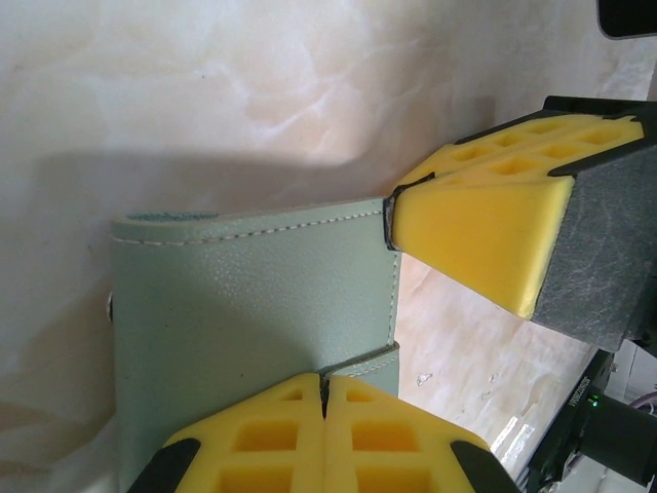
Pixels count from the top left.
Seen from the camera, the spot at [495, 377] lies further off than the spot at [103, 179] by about 15.8 cm.
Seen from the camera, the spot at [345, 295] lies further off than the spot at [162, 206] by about 2.1 cm.
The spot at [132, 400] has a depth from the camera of 6.9 cm.
